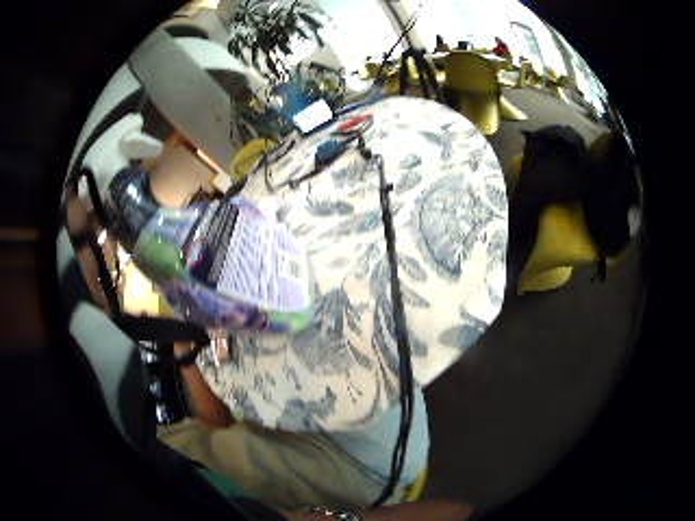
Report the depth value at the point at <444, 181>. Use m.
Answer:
0.16 m
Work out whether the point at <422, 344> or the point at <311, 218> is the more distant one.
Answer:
the point at <311, 218>
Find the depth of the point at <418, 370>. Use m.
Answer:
0.10 m
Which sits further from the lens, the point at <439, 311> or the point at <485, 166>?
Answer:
the point at <485, 166>
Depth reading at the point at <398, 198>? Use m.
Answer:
0.18 m
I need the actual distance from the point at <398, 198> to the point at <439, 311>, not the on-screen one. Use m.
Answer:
0.13 m
